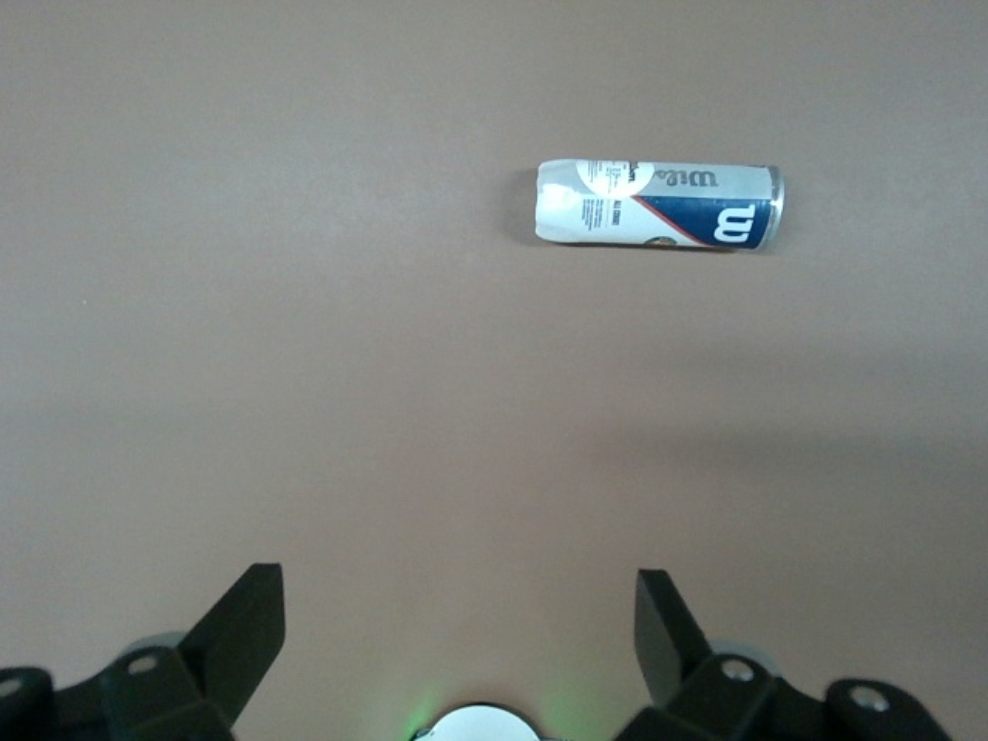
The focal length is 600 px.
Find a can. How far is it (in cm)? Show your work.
Pixel: (598, 201)
Edge pixels: (538, 200), (781, 208)
Apparent span = √((781 - 538)² + (208 - 200)²) = 243 px
Real span ≈ 21.5 cm
Depth = focal length × real span / apparent span = 600 × 21.5 / 243 = 53.1 cm
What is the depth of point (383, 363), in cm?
65.0
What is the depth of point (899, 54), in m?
0.556
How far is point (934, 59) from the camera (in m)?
0.555
